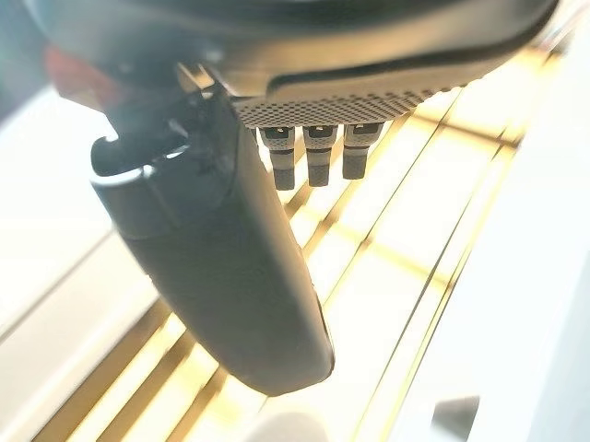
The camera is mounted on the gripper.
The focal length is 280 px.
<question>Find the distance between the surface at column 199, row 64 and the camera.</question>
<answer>Along the camera's viewing axis, the surface at column 199, row 64 is 1.9 inches out.</answer>
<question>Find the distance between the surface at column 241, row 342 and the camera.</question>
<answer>Along the camera's viewing axis, the surface at column 241, row 342 is 2.9 inches out.</answer>
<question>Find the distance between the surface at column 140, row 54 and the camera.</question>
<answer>Along the camera's viewing axis, the surface at column 140, row 54 is 1.8 inches out.</answer>
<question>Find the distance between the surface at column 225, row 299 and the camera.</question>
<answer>Along the camera's viewing axis, the surface at column 225, row 299 is 2.5 inches out.</answer>
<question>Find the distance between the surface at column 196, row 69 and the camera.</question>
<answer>Along the camera's viewing axis, the surface at column 196, row 69 is 1.9 inches out.</answer>
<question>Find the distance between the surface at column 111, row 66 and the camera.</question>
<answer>Along the camera's viewing axis, the surface at column 111, row 66 is 1.8 inches out.</answer>
